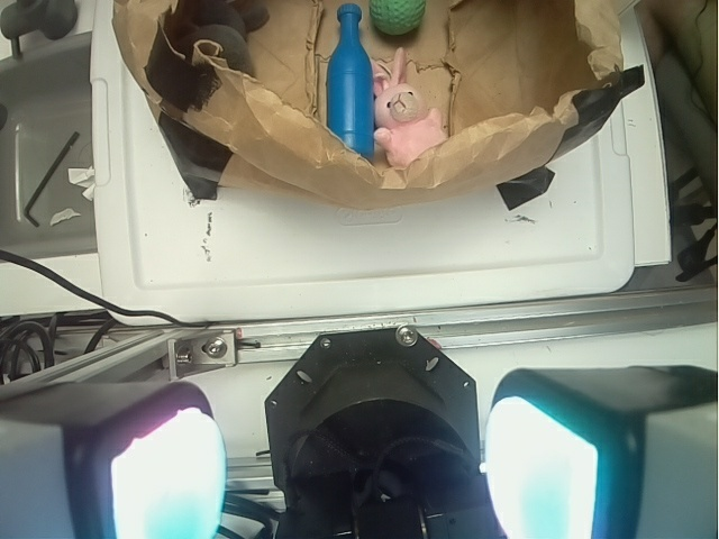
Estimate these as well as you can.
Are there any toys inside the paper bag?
Yes, there are
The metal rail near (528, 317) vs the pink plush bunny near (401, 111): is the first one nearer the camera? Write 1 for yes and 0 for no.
0
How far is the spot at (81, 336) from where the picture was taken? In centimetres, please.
30.2
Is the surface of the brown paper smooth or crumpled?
Crumpled
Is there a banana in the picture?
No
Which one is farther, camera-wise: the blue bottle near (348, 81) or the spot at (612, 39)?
blue bottle near (348, 81)
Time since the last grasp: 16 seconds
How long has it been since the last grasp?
16 seconds
